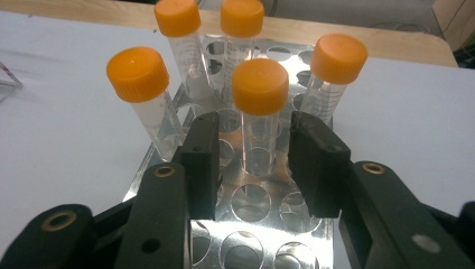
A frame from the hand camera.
(1) Is the orange cap seen at x=137, y=74 more than 0.8 cm wide, edge to edge?
Solution: yes
(2) In this picture, how far from the camera is the orange-capped tube seen at x=341, y=52, in cm?
Solution: 9.4 cm
